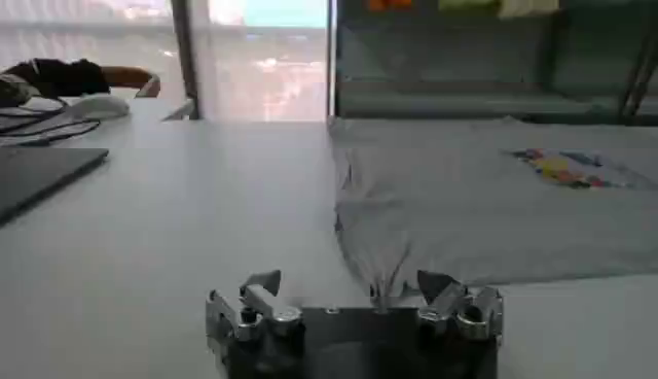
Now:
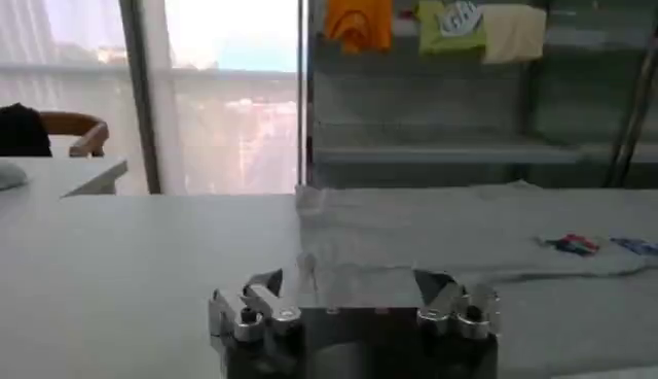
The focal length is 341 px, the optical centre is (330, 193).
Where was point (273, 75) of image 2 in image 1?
[304, 31]
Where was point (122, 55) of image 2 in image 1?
[167, 12]
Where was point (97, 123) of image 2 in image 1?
[151, 76]
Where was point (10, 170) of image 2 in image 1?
[120, 103]
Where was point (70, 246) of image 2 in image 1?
[180, 147]
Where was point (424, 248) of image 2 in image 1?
[418, 154]
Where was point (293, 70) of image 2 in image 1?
[322, 26]
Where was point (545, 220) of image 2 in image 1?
[516, 143]
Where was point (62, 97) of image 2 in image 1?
[116, 53]
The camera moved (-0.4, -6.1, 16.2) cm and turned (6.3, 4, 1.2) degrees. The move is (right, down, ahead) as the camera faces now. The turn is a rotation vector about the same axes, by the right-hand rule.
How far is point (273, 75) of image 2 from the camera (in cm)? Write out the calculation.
In image 1: (304, 31)
Lens distortion: small
Without the rotation = (304, 31) rotated by (-6.3, -4, -1.2) degrees = (279, 75)
Shift in x = 279 - 273 = 6 px, too small to triangulate
Estimated depth ≈ 147.7 cm
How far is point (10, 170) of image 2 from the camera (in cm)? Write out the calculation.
In image 1: (120, 103)
Lens distortion: small
Without the rotation = (120, 103) rotated by (-6.3, -4, -1.2) degrees = (89, 144)
Shift in x = 89 - 10 = 79 px
Pixels from centre = 89 - 330 = -241 px
Depth = (focal length * move right - pixels from centre * move ahead) / shift = (341 * (-0.4) - (-241) * 16.2) / 79 = (-136.4 - (-3904.2)) / 79 = 3767.8 / 79 = 47.7 cm
